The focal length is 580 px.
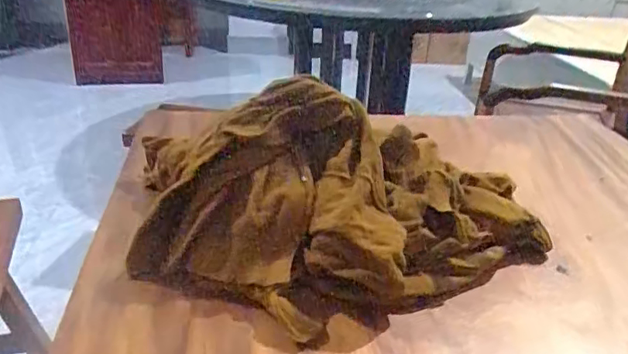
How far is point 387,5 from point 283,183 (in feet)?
4.09

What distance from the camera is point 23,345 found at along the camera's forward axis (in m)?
1.13

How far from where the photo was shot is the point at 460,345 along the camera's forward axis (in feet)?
1.56

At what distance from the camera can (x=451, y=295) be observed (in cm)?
52.7

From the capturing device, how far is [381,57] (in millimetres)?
1941

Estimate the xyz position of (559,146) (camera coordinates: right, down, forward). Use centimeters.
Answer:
(38.9, -4.8, 90.6)

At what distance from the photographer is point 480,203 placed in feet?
1.89

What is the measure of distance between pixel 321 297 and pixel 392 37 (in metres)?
1.52

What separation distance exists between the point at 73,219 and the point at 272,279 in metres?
1.49

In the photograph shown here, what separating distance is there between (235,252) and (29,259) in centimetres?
155.3

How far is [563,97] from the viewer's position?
1438 millimetres

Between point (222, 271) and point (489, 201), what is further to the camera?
point (489, 201)

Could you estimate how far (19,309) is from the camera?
1.10 m

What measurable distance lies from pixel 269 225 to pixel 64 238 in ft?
4.91

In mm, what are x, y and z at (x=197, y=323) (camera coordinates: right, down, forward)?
(-100, 125, 487)

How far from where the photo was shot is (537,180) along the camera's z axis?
0.80 metres

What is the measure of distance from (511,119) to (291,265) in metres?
0.60

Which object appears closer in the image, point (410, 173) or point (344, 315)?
point (344, 315)

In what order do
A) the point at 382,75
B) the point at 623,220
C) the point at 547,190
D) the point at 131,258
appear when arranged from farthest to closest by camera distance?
the point at 382,75 → the point at 547,190 → the point at 623,220 → the point at 131,258

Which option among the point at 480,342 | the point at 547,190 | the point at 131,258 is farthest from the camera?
the point at 547,190

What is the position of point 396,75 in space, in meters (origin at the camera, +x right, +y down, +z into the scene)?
(0.291, -0.357, 2.050)

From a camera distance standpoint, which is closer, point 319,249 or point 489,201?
point 319,249

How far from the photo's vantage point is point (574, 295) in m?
0.54
